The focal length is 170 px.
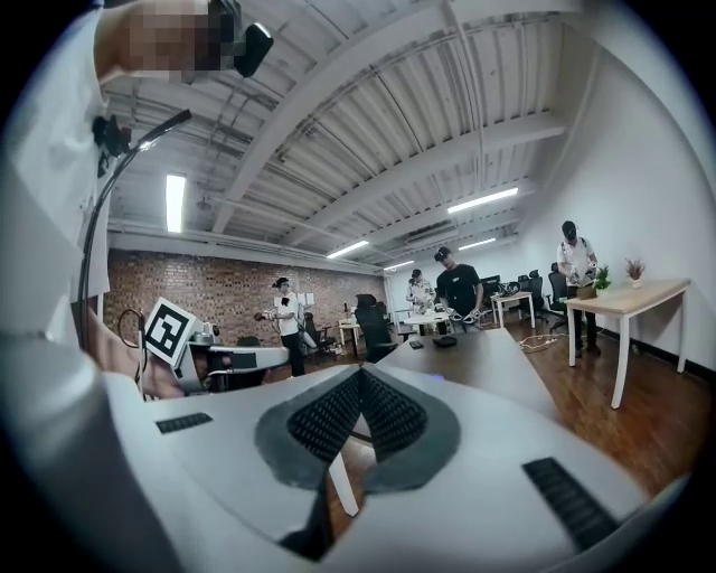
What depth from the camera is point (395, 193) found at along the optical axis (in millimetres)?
2857

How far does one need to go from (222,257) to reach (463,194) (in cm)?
518.5

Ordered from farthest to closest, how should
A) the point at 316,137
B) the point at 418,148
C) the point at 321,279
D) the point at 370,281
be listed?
the point at 370,281, the point at 321,279, the point at 418,148, the point at 316,137

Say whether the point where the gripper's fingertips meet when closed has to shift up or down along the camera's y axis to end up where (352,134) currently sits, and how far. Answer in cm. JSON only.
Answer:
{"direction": "up", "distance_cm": 178.9}

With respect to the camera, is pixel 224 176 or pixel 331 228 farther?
pixel 331 228

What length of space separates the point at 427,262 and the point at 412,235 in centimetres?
168.5

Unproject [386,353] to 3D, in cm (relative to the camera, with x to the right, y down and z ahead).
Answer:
(27.7, 71.1, 161.1)

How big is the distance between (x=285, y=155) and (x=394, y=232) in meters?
2.941

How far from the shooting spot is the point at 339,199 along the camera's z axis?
2766 mm

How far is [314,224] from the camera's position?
3.160 m

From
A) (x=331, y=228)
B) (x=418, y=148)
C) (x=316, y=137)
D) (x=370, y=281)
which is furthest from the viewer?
(x=370, y=281)

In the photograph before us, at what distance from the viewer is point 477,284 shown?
1633 mm

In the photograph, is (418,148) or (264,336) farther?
(264,336)

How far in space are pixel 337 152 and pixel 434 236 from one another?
342.5 centimetres

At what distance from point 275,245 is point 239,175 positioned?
1999mm

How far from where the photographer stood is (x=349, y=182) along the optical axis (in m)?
2.483

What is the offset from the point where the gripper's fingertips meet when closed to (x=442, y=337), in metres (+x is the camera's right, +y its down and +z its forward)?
(0.693, 0.400, 1.163)

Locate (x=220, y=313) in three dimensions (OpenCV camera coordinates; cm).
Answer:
(-267.7, 61.5, 272.0)

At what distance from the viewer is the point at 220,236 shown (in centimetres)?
246.7

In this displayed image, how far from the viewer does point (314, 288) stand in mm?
4816

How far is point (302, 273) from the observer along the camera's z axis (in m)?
4.576

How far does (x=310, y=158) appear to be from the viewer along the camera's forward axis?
1.874 meters

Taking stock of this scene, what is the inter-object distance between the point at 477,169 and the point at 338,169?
7.446 ft

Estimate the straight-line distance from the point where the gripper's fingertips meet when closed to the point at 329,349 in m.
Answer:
4.461

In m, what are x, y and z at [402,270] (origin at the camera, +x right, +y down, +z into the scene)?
(1.506, -0.420, 5.762)

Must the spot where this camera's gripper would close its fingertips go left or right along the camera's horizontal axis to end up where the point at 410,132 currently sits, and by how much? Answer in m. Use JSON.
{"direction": "right", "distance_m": 0.631}
